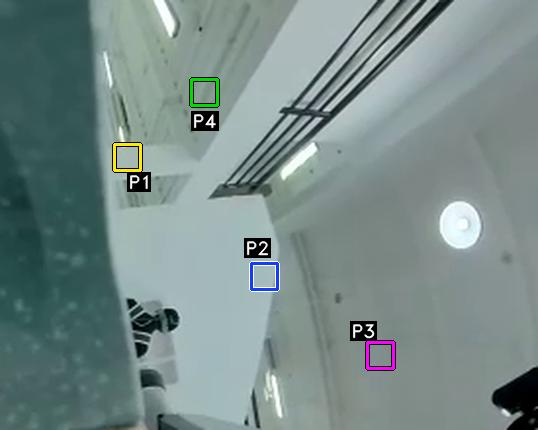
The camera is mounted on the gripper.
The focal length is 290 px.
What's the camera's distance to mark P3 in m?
5.15 m

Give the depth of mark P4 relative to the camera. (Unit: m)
3.12 m

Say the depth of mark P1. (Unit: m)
2.51 m

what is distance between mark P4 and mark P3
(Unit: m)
4.92 m

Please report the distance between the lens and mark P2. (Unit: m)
3.99 m

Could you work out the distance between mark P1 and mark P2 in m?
2.34 m

